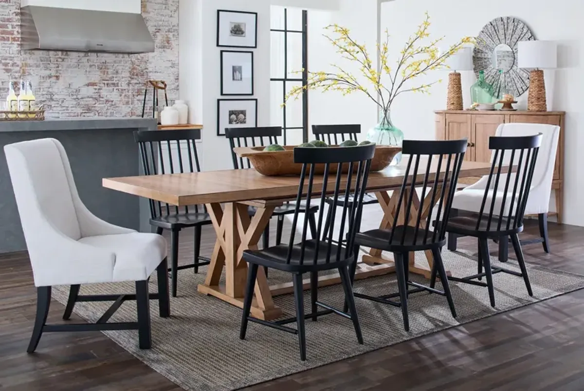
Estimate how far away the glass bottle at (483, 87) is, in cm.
710.5
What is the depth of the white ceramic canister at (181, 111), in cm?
818.0
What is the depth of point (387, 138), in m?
4.973
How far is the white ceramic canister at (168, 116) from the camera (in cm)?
798.4
